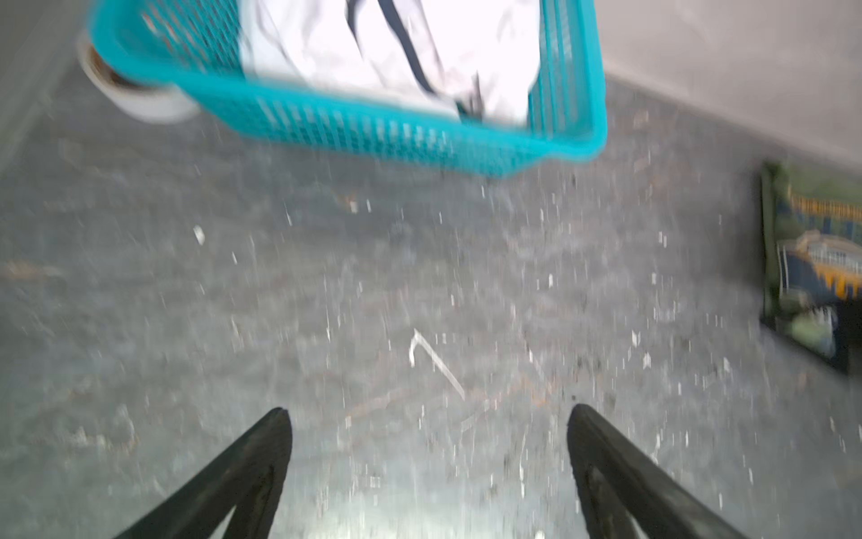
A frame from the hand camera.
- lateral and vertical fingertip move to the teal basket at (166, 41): left: 0.19m / up: 0.12m
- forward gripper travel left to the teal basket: 0.20m
